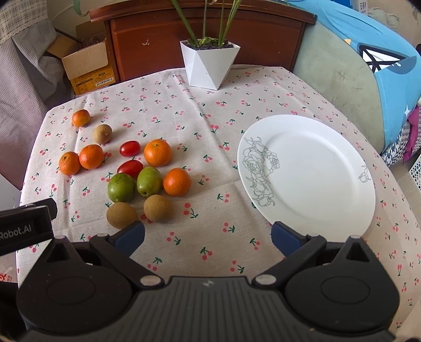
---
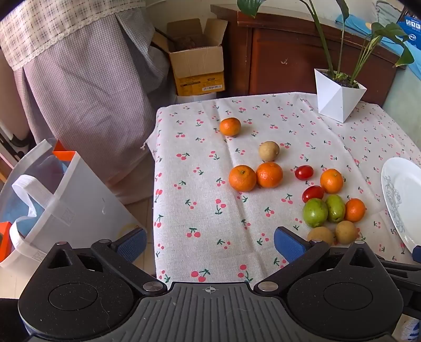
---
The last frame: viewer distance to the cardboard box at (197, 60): 40.2 cm
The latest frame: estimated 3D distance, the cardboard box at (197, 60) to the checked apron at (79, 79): 27.0 cm
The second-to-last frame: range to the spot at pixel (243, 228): 18.8 cm
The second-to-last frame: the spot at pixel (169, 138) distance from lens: 25.6 cm
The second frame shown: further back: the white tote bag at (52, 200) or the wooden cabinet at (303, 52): the wooden cabinet
